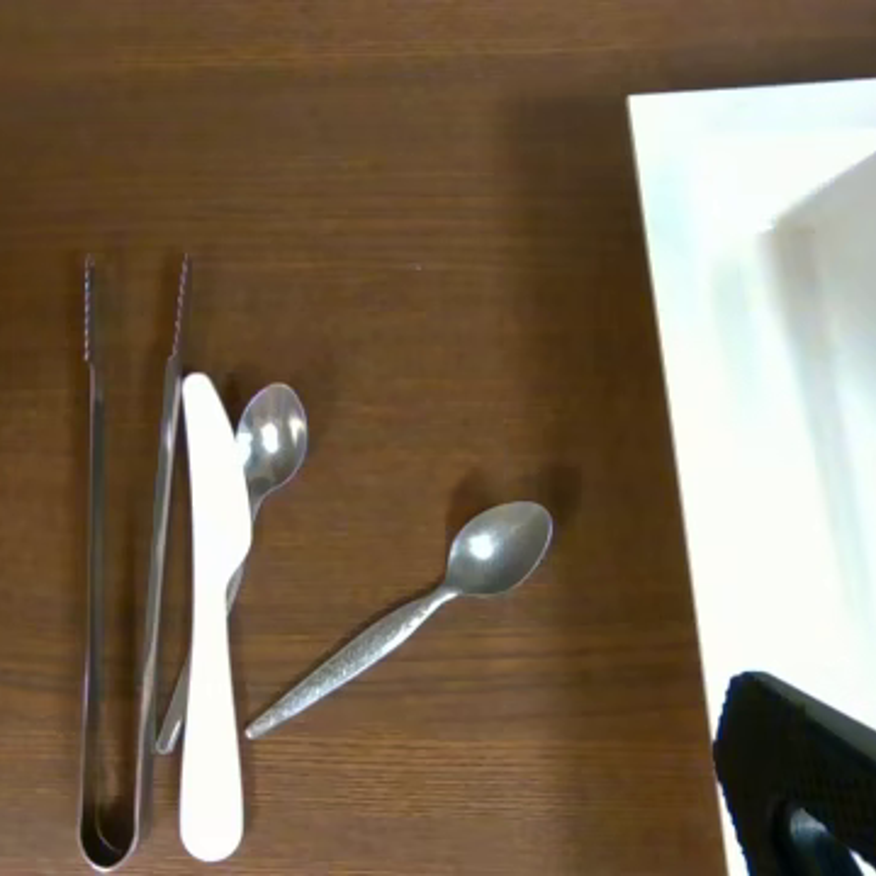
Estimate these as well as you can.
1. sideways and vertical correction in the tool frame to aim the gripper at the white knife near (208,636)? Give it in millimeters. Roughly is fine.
left: 52; down: 121
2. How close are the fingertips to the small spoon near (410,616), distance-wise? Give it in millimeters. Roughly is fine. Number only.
198
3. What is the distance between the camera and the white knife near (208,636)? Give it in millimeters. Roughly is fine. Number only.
292
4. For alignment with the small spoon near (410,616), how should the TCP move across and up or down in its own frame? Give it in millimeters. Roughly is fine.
right: 22; down: 113
